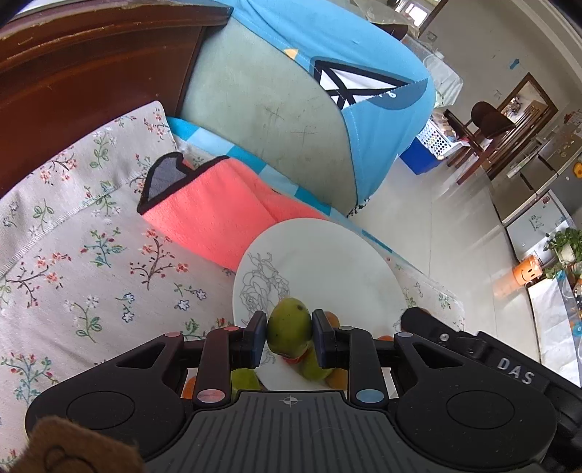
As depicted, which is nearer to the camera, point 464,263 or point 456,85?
point 464,263

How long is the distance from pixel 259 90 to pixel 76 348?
351mm

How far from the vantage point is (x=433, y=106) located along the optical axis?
26.8 cm

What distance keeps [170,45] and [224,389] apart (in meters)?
0.35

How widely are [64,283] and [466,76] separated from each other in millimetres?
4842

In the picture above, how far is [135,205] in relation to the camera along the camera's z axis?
23.8 centimetres

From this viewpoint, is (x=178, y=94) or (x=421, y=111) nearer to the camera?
(x=421, y=111)

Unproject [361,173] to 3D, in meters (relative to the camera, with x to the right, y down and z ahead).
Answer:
(0.093, -0.104, 0.340)

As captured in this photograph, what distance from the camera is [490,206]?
8.064 ft

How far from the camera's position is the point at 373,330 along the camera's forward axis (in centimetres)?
27.3

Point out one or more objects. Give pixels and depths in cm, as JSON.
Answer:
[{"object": "white plate", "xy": [327, 262], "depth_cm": 28.9}, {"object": "green fruit", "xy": [289, 331], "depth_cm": 13.1}]

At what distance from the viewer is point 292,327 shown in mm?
132

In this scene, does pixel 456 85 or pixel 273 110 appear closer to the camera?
pixel 273 110

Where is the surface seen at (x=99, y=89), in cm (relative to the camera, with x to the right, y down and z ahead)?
(-19.4, -16.3, 18.6)

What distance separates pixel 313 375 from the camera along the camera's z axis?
0.665 ft

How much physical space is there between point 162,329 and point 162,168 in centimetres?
18.0

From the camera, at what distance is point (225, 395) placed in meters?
0.06

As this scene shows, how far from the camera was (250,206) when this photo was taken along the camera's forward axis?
265 millimetres
